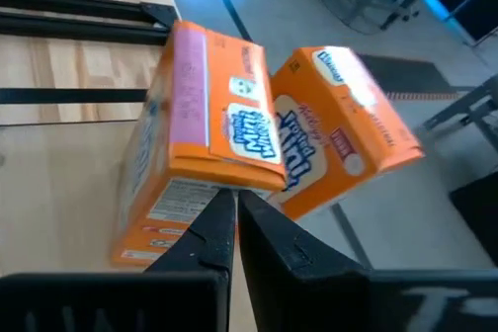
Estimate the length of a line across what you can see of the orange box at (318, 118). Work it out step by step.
True size ≈ 7.0 cm
Edge pixels: (289, 60), (352, 187)
Size in pixels = √((352 - 289)² + (187 - 60)²) = 142 px
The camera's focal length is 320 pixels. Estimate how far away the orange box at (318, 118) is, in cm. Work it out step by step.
Distance = focal length × true size / size in pixels = 320 × 7.0 / 142 = 15.8 cm
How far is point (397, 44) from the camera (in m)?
2.981
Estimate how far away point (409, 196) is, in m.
1.900
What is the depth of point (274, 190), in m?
0.109
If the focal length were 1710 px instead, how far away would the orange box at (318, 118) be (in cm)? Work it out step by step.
Distance = focal length × true size / size in pixels = 1710 × 7.0 / 142 = 84.3 cm
